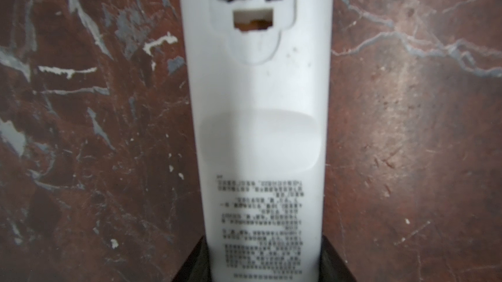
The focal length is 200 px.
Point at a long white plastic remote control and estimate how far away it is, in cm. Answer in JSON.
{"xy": [258, 74], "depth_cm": 6.2}
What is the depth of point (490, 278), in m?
0.088
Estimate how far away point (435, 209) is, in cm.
8.4
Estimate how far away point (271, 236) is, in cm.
7.6
